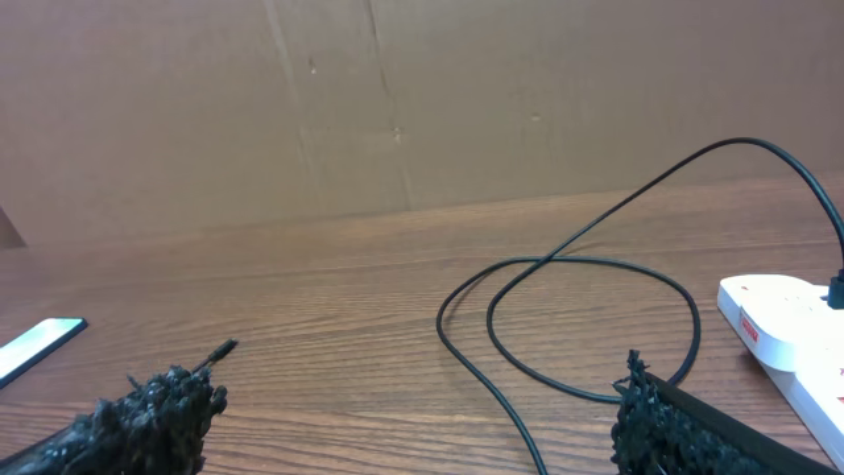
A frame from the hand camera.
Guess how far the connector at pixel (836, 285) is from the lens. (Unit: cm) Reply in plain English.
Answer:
Depth: 25.0 cm.
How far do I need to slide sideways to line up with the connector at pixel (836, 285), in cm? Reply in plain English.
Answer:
Something like 24.6 cm right.
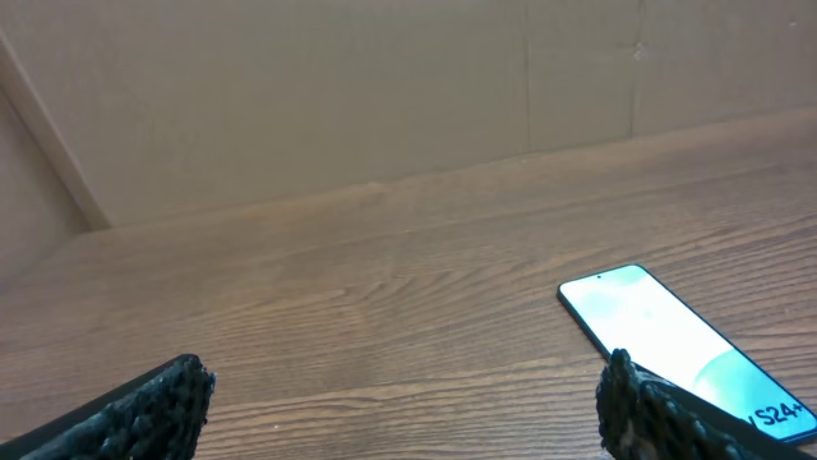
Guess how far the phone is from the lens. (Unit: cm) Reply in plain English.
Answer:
Depth: 30.0 cm.
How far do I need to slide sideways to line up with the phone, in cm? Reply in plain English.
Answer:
Something like 16.3 cm right.
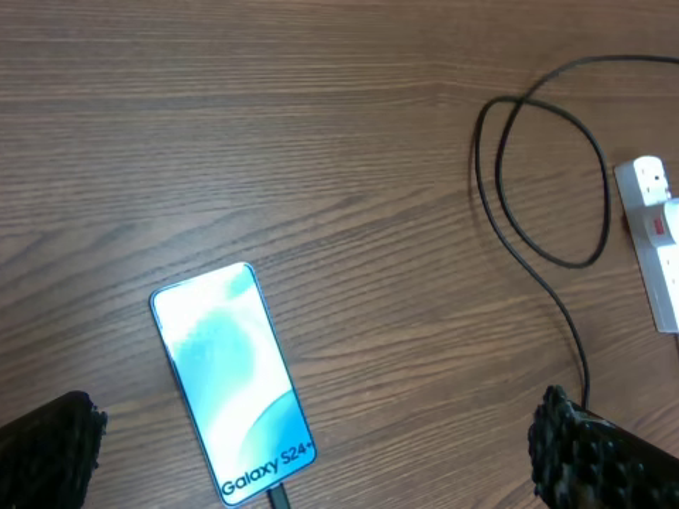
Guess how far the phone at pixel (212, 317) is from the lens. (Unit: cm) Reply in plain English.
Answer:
Depth: 32.4 cm.
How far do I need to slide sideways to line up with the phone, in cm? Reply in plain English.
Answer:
Something like 7.7 cm left.
